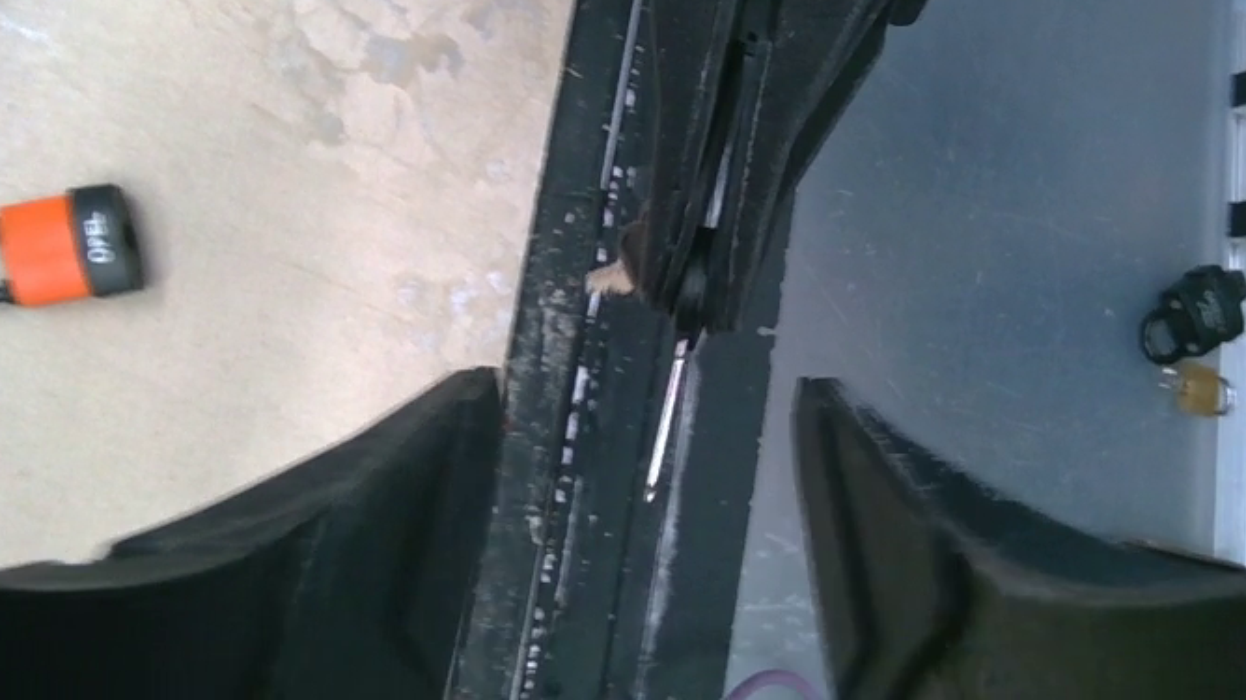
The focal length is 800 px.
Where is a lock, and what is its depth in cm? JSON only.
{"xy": [64, 238], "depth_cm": 31.8}
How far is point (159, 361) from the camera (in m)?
0.347
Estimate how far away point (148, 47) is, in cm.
35.8
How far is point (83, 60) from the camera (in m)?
0.347
